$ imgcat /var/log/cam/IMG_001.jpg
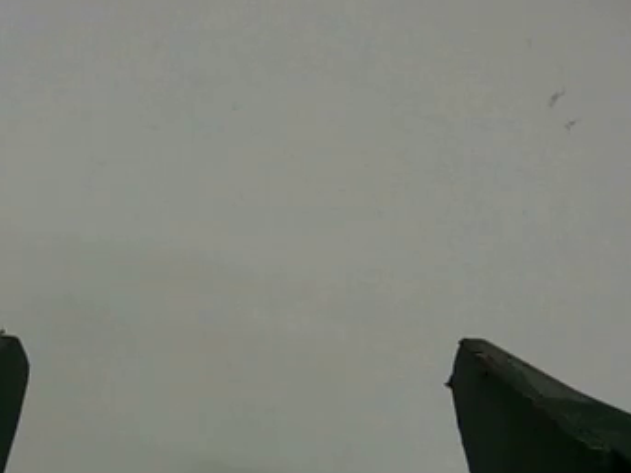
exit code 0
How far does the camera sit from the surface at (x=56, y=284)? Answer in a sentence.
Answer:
Its depth is about 265 millimetres.
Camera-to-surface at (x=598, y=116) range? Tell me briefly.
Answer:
322 millimetres, roughly.
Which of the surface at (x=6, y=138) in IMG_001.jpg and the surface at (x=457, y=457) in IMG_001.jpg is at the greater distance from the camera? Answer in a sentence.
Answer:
The surface at (x=6, y=138) in IMG_001.jpg lies farther out.
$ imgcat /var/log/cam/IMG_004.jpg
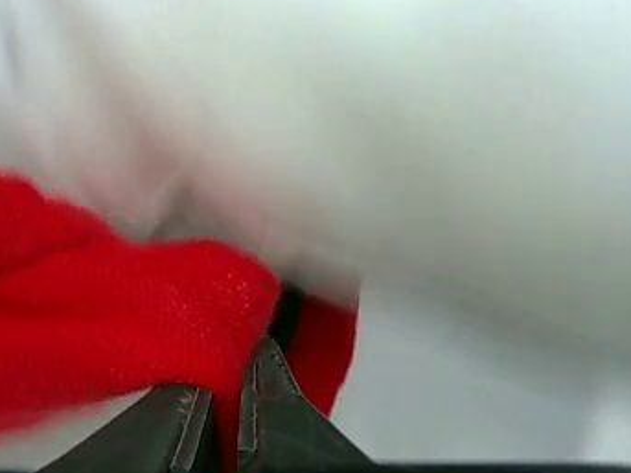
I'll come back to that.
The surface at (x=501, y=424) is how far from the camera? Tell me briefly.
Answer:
Depth: 407 millimetres.
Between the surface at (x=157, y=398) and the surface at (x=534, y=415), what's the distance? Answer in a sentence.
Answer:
I get 344 millimetres.
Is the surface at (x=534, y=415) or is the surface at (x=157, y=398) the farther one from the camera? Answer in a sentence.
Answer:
That would be the surface at (x=534, y=415).
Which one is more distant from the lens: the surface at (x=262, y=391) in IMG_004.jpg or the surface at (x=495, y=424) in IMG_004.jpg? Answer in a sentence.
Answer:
The surface at (x=495, y=424) in IMG_004.jpg is deeper.
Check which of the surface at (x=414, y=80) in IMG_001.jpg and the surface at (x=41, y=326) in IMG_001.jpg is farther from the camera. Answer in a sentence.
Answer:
The surface at (x=414, y=80) in IMG_001.jpg sits farther back.
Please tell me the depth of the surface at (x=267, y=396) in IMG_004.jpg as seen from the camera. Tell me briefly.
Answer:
Depth: 107 millimetres.
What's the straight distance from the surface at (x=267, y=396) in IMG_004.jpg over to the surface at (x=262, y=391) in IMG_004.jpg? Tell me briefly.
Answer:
4 millimetres or so.
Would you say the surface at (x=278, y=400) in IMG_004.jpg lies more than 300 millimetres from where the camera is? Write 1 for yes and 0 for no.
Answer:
0
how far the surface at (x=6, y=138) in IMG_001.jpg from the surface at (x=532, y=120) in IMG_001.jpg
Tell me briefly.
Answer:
230 millimetres
